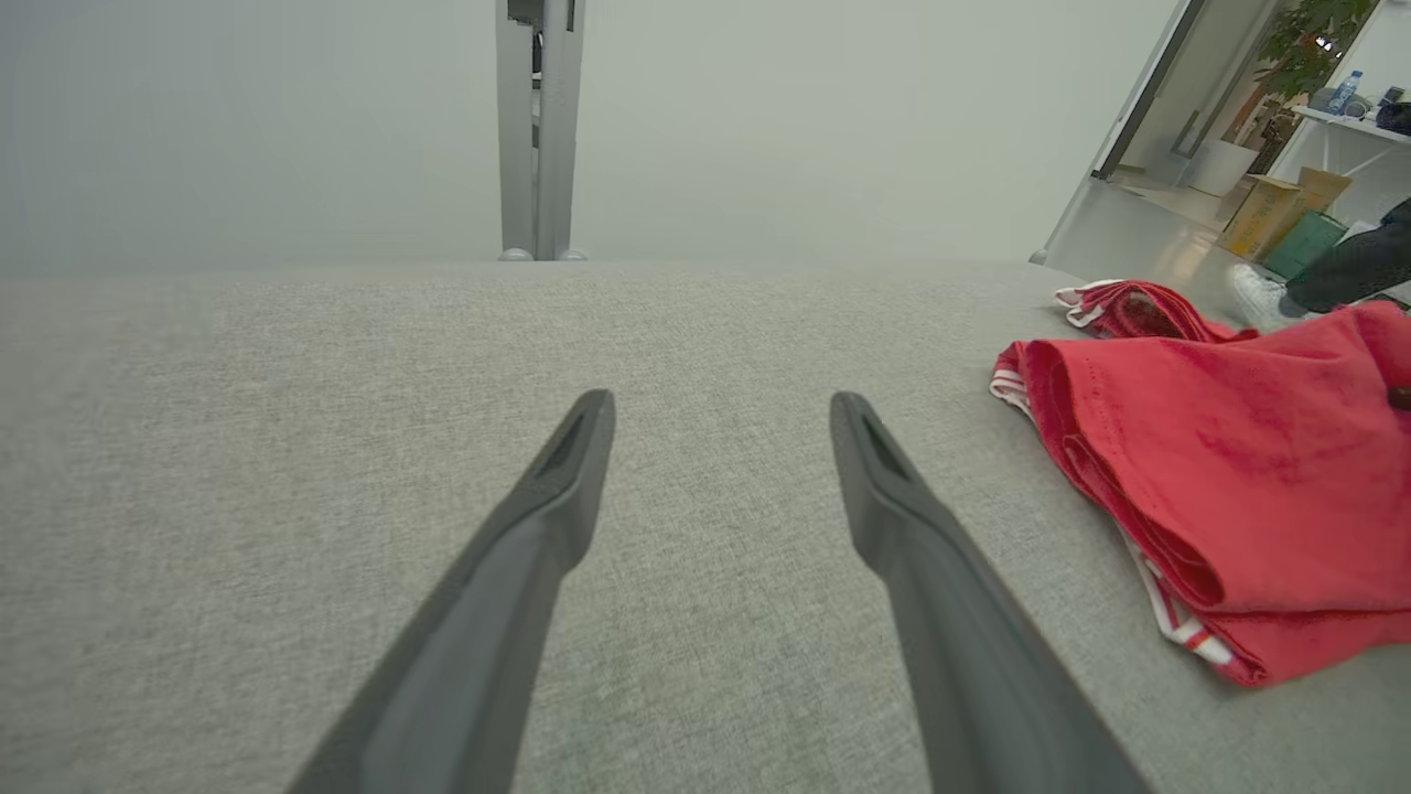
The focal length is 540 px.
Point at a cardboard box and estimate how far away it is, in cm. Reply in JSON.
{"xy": [1275, 205], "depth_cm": 237.3}
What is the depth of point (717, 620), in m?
0.16
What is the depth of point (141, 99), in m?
0.40
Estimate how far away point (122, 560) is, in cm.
13.5
